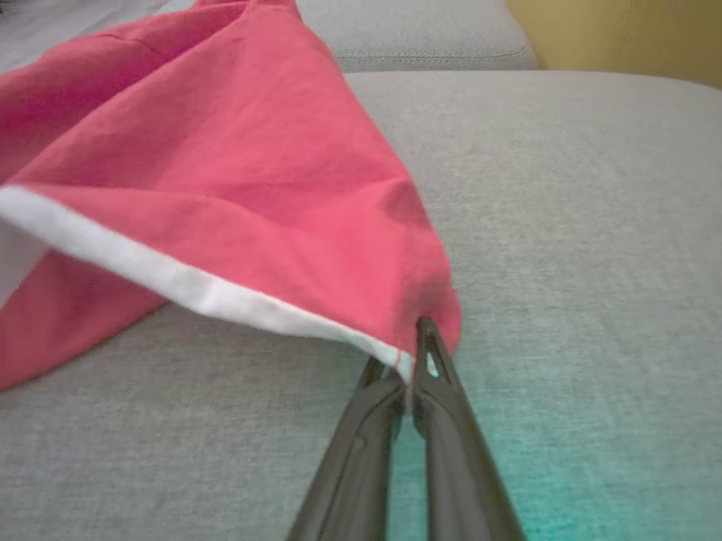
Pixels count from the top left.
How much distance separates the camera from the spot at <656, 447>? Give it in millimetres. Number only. 96
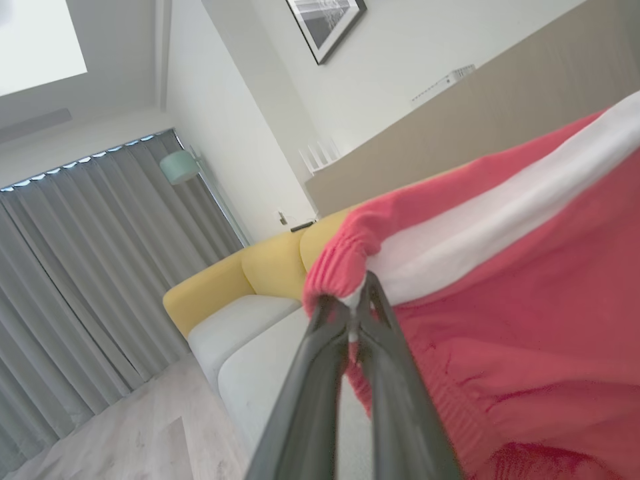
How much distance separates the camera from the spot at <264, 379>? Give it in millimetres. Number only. 1014
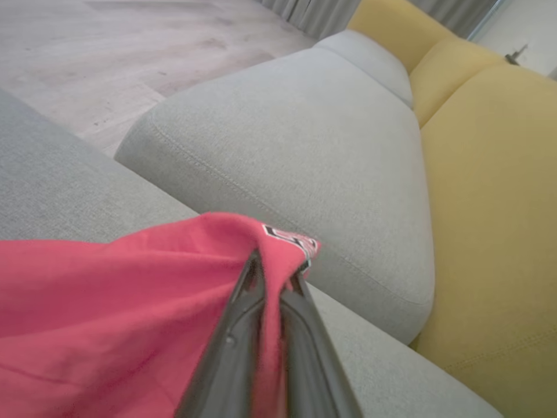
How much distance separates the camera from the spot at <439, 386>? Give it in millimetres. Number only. 297
